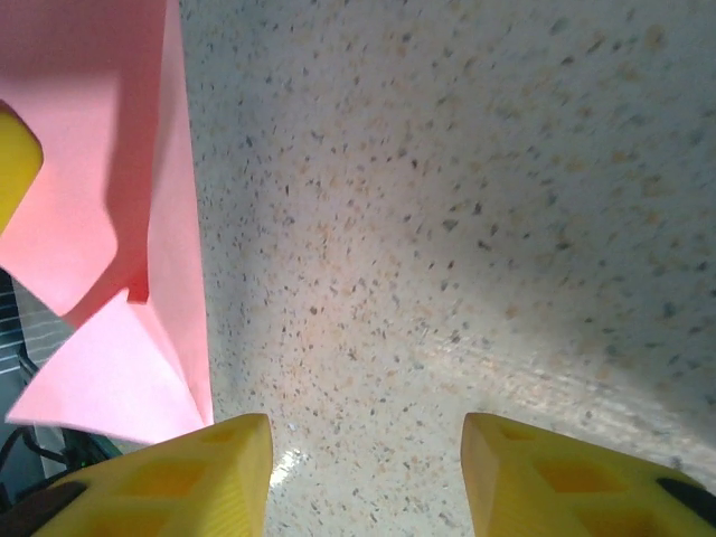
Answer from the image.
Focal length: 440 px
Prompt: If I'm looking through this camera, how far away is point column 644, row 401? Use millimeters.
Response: Somewhere near 102 millimeters.

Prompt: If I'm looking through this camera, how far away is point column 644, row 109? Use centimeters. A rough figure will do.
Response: Looks like 9 centimeters.

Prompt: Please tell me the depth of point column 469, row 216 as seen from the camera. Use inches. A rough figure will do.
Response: Looks like 5 inches.

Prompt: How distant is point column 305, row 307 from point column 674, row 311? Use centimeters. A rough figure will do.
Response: Roughly 12 centimeters.

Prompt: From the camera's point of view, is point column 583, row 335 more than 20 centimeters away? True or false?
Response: false

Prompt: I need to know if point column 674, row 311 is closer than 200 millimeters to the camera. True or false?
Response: true

